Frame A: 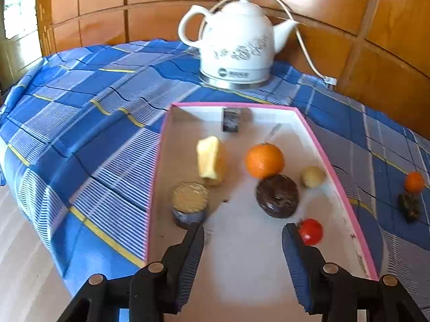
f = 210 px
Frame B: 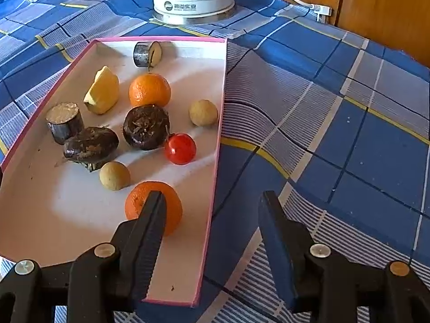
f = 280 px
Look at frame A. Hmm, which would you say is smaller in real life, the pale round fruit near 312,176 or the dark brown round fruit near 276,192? the pale round fruit
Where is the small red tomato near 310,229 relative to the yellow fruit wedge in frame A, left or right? right
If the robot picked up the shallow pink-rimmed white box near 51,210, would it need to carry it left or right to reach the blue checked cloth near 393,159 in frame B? right
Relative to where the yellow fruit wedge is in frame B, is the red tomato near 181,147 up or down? down
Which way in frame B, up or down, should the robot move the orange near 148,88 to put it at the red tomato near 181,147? down
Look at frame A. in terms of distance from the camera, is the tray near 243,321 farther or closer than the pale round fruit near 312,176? closer
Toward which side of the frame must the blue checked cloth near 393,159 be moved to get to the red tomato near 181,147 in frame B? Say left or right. left
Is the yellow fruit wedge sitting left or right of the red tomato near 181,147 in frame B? left
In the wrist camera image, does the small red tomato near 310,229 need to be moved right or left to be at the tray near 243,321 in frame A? left
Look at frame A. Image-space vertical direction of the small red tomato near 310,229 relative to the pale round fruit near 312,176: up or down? down
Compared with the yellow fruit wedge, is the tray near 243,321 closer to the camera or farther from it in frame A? closer
